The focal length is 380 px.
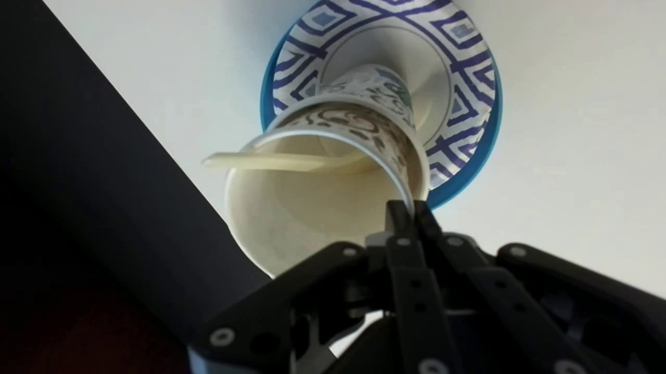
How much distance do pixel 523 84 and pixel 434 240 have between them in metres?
0.24

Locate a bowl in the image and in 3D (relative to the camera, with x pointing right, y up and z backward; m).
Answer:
[469, 78], at (0.089, 0.073, -0.252)

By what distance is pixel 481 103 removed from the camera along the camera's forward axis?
0.830ft

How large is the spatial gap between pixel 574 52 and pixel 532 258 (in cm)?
25.6

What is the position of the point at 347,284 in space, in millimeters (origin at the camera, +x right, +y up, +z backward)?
(4, -29, -116)

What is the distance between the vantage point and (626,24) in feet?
0.94

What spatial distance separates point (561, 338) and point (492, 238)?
32.9 centimetres

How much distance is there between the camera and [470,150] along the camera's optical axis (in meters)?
0.27

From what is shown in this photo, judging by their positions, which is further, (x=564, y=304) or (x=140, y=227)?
(x=140, y=227)

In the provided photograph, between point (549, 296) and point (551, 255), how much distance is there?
0.050ft

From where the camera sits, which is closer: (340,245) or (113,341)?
(340,245)

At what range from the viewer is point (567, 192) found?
0.35 m

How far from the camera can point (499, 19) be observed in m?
0.29

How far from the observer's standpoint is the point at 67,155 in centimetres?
66.7

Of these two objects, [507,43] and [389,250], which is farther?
[507,43]

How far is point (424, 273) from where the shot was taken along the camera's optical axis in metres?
0.10

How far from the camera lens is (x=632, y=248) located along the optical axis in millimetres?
371

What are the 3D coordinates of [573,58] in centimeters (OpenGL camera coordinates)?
(18.8, 10.2, -30.0)
